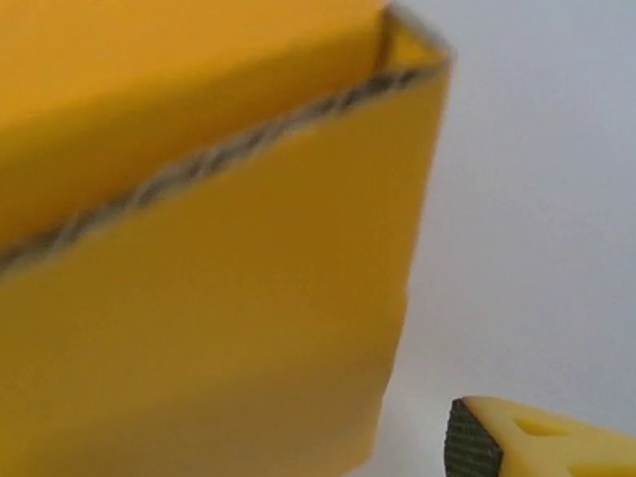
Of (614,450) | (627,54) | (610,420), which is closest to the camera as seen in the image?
(614,450)

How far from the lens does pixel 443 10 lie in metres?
0.23

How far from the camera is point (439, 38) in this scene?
0.23 m

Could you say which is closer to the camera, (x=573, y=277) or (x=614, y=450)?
(x=614, y=450)

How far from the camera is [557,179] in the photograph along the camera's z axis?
0.20 metres

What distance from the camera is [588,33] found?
0.21 metres

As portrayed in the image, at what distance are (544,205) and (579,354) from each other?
4.5cm

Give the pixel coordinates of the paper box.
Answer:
(147,339)

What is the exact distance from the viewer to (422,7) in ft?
0.76

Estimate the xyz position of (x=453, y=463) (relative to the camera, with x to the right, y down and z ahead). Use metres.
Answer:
(0.020, 0.033, 0.097)

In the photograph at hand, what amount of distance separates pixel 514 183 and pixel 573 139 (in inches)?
0.91

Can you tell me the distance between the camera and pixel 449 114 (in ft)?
0.71

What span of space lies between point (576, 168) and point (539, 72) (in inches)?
1.42

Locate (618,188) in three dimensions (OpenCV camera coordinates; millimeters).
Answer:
(90, -16, 199)

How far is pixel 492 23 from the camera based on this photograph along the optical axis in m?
0.22

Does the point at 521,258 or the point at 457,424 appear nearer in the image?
the point at 457,424

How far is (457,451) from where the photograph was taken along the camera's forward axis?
94 mm
